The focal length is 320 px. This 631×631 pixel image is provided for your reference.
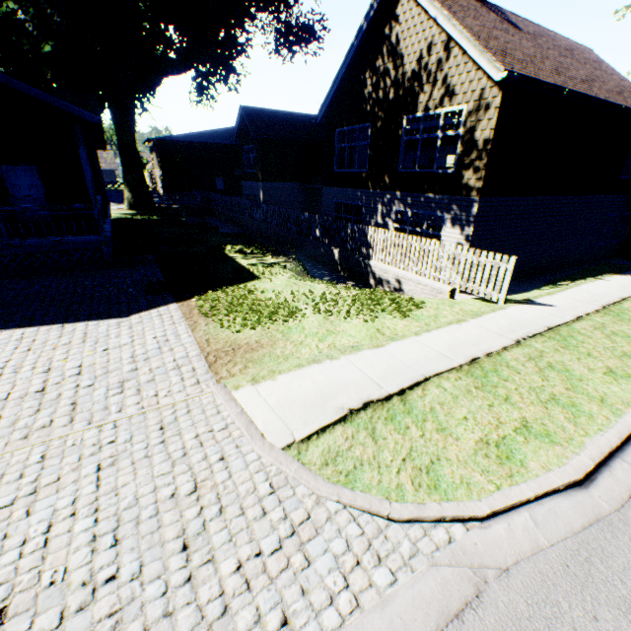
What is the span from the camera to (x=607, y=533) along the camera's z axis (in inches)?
118

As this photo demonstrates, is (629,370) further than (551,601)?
Yes

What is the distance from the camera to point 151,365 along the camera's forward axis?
5.46m

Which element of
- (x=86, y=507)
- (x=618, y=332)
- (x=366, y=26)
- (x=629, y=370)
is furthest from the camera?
(x=366, y=26)

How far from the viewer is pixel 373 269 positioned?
12.4m

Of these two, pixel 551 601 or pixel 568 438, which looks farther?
pixel 568 438

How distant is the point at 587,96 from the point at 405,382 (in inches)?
532

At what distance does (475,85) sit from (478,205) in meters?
3.75

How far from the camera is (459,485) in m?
3.33

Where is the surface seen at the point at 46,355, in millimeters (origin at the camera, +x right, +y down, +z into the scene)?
(-4843, 720, 5688)

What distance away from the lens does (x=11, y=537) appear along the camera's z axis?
2805mm

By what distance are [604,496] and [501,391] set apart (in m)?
1.65

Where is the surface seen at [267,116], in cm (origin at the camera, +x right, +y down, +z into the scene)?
(-402, -1671, 2653)

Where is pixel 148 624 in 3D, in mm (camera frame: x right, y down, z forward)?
(-1216, 2248, 2295)

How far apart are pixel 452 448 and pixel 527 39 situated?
1732cm

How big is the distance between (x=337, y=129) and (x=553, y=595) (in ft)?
61.0

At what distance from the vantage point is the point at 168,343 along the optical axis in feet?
20.3

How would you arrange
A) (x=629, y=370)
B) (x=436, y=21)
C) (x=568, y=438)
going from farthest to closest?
(x=436, y=21) > (x=629, y=370) > (x=568, y=438)

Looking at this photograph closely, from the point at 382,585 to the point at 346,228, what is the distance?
12.6m

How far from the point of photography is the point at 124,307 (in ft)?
25.6

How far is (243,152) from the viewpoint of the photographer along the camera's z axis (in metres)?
28.9

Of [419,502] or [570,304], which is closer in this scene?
[419,502]

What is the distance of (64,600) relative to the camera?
2404mm
